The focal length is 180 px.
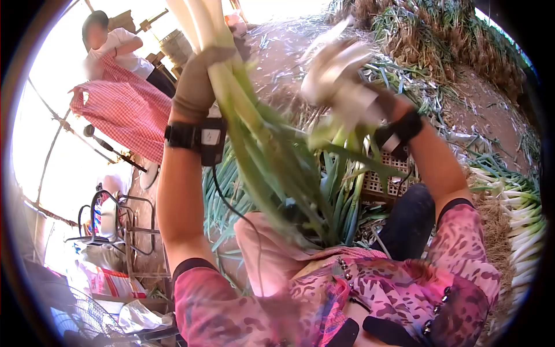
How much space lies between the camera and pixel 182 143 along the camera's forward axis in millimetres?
217

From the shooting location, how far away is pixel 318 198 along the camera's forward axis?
1.600ft

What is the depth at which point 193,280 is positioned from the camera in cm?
17.0

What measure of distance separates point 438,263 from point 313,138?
0.954ft

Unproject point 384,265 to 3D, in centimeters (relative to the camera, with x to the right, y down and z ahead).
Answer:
(18.1, 15.8, 24.5)

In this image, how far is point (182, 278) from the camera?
0.17 metres

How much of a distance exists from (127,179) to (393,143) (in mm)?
2977

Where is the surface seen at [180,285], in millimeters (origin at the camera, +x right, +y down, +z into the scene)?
(-126, 138, 163)

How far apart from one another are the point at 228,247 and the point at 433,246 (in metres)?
1.13

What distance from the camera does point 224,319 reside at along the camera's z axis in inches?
5.55

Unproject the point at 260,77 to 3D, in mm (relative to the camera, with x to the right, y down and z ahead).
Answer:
(-248, -1148, 1869)

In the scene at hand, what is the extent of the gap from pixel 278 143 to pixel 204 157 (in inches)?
5.85

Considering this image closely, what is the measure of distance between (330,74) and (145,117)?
36.08 inches

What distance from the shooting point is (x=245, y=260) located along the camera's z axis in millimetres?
539

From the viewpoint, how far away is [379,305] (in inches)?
5.93

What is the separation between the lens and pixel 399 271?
210 millimetres

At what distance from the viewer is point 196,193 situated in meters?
0.24

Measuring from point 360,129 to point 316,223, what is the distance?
28.9 centimetres
